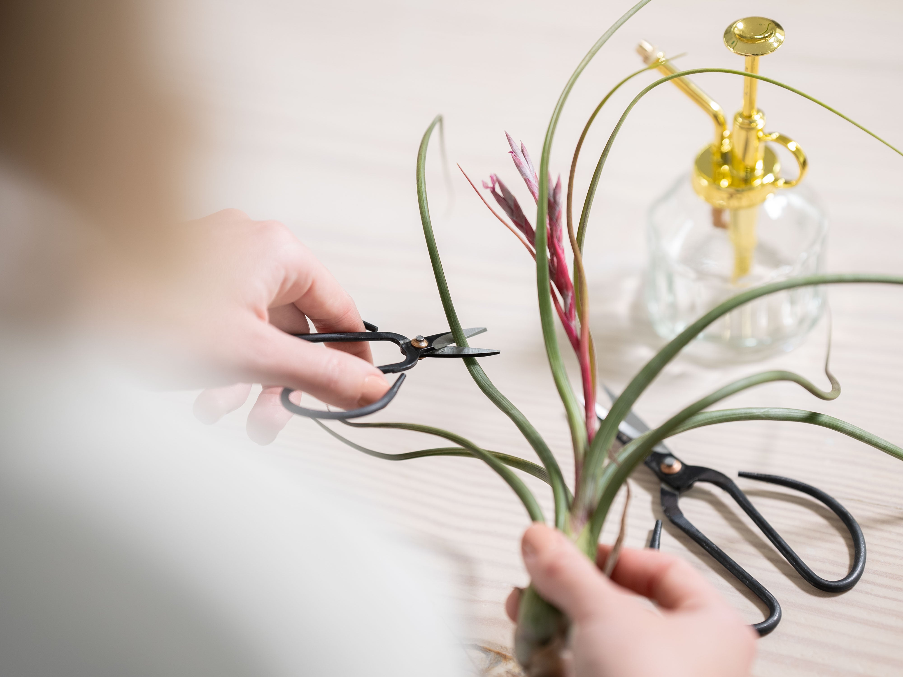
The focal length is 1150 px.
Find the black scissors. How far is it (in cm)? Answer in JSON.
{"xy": [692, 475], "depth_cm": 47.3}
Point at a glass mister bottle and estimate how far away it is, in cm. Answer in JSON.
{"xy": [735, 222], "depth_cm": 52.1}
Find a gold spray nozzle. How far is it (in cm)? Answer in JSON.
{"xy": [741, 146], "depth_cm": 49.0}
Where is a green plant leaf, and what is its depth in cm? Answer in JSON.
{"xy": [461, 339], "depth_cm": 43.8}
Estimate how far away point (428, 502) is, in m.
0.491
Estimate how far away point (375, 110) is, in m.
0.693
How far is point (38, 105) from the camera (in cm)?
35.6
